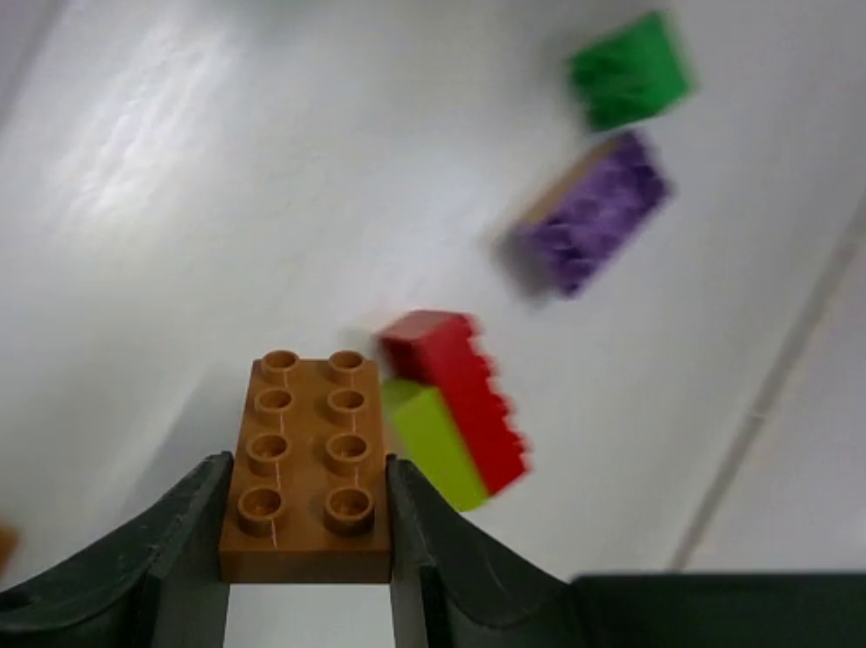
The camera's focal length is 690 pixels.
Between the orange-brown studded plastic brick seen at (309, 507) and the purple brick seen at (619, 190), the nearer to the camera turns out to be the orange-brown studded plastic brick.
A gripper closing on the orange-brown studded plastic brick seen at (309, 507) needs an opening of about 3.0 centimetres.
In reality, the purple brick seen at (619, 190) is 3.1 centimetres wide.
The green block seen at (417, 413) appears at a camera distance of 21.8 centimetres.
